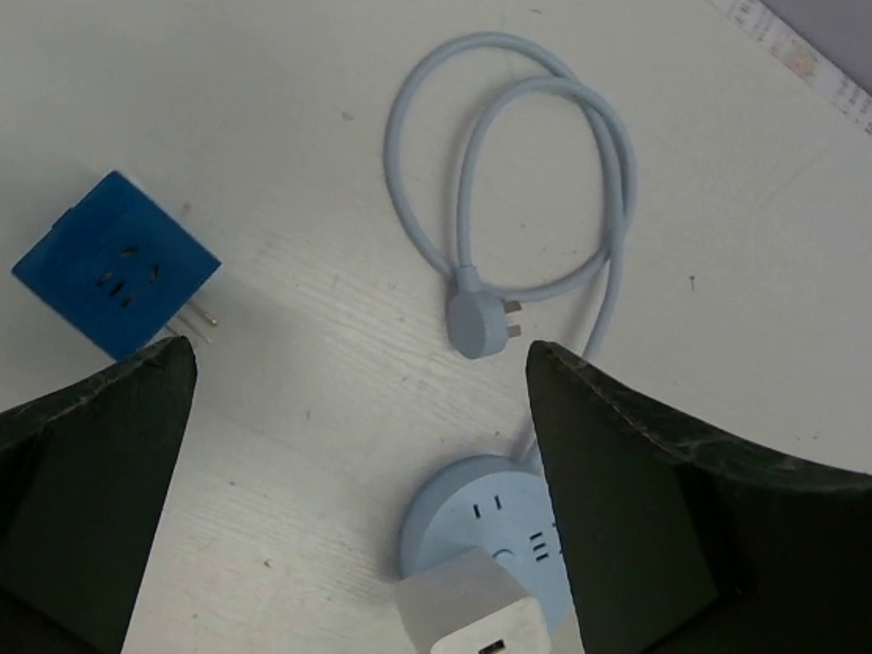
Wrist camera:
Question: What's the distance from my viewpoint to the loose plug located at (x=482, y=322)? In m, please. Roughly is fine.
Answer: 0.33 meters.

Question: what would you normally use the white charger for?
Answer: charging phones and other devices

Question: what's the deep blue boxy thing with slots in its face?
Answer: it's a cube-shaped plug adapter with outlets.

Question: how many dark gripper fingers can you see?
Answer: there are two dark gripper fingers.

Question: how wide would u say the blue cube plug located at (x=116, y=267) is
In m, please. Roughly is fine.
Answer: 0.06 meters.

